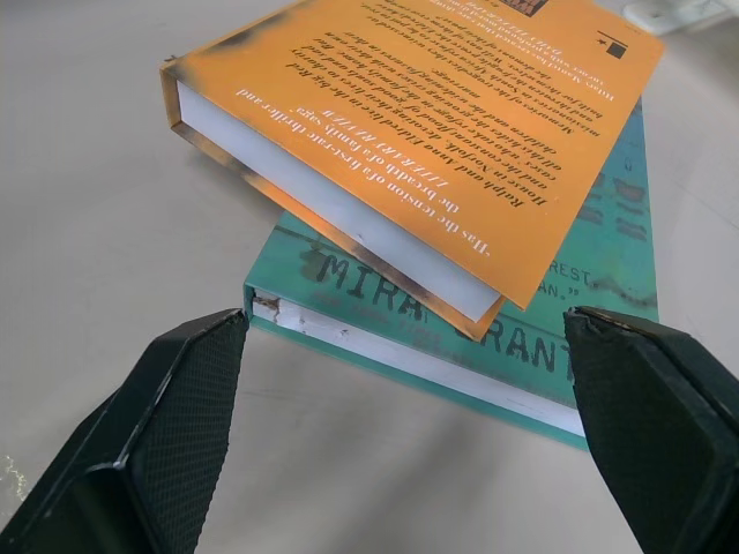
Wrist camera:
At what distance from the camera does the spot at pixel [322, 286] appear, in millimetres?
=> Approximately 165 mm.
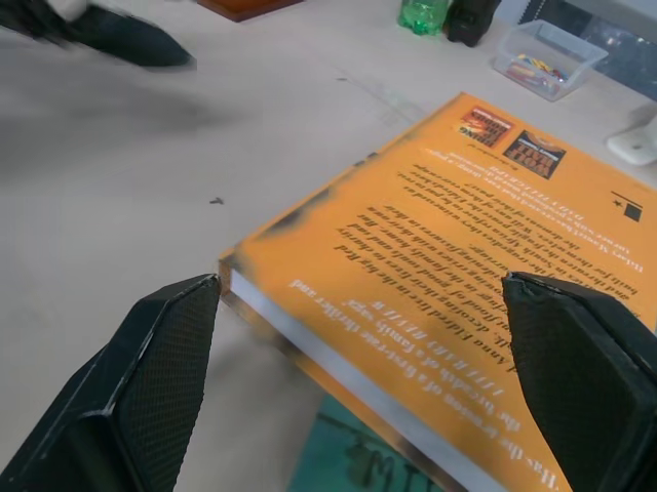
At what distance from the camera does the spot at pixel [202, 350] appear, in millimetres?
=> Approximately 88 mm.
